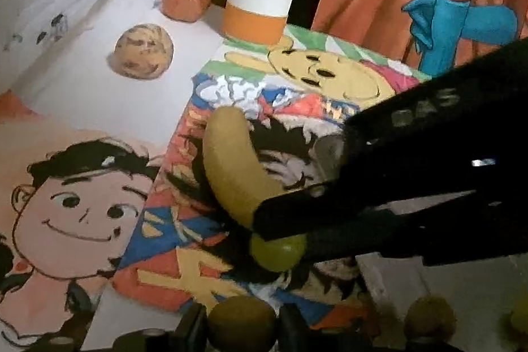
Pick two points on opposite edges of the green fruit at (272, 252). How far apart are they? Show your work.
True span ≈ 2.6 cm
Edges: (250, 252), (303, 254)
Span in pixels = √((303 − 250)² + (254 − 252)²) = 53 px
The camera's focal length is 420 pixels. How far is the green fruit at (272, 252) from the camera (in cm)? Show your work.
Depth = focal length × true span ÷ span in pixels = 420 × 2.6 ÷ 53 = 20.6 cm
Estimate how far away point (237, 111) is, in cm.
28.6
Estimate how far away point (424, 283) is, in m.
0.241
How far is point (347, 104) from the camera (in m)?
0.382
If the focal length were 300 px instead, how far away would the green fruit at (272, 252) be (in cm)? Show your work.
Depth = focal length × true span ÷ span in pixels = 300 × 2.6 ÷ 53 = 14.7 cm
